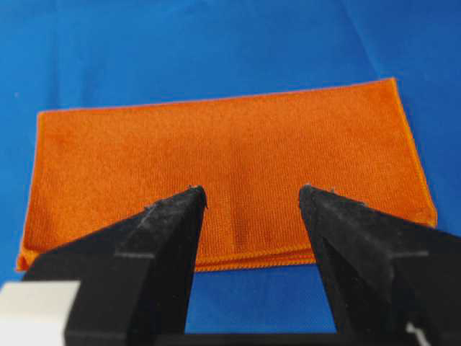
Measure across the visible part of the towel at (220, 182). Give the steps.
Real size: about 28.9 cm
Endpoints: (29, 201), (420, 164)
Apparent size = sqrt((420 - 29)^2 + (201 - 164)^2) = 393 px
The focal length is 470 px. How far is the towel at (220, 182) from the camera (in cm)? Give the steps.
Distance = focal length * real size / apparent size = 470 * 28.9 / 393 = 34.6 cm
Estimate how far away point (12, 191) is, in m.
0.355
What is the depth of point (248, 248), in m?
0.316
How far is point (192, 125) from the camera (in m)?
0.366
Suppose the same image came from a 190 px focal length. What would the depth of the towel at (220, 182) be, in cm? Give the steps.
Distance = focal length * real size / apparent size = 190 * 28.9 / 393 = 14.0 cm
